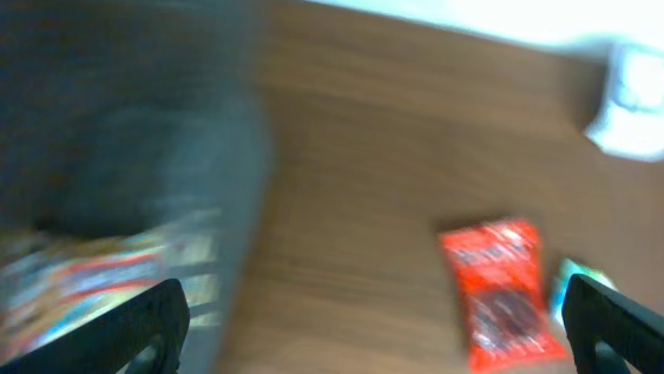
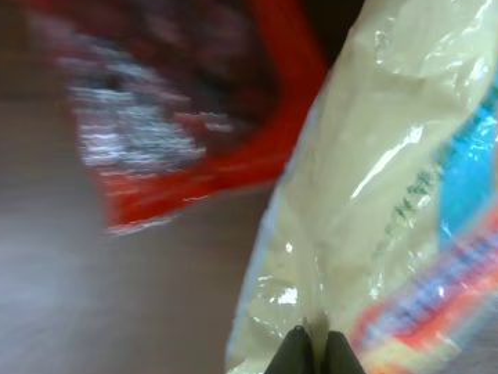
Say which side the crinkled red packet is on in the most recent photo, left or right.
Left.
